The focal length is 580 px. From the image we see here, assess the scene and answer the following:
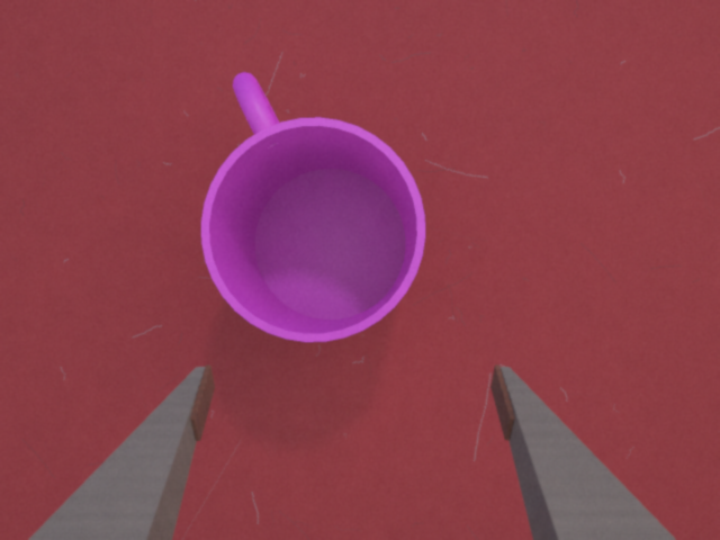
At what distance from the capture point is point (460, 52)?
0.994 feet

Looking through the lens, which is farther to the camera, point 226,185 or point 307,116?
point 307,116

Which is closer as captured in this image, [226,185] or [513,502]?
[226,185]

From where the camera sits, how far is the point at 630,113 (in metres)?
0.300

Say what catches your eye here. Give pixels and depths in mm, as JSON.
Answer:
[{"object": "mug", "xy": [311, 225], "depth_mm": 299}]

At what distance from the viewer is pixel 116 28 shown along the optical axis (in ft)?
1.010

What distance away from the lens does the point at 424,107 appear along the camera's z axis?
0.993ft

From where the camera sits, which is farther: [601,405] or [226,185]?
[601,405]

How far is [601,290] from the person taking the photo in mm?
298

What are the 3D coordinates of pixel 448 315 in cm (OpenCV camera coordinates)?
(4.6, 2.4, 30.0)

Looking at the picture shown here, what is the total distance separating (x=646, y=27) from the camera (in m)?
0.301

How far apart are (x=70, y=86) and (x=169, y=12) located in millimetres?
65

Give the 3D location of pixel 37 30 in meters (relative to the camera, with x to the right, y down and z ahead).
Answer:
(-0.171, -0.127, 0.309)

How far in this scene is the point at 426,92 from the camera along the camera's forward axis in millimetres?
303

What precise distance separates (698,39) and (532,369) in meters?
0.190

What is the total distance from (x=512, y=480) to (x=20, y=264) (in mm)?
280

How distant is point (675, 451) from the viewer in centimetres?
29.6

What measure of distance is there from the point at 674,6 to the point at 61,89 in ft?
1.061
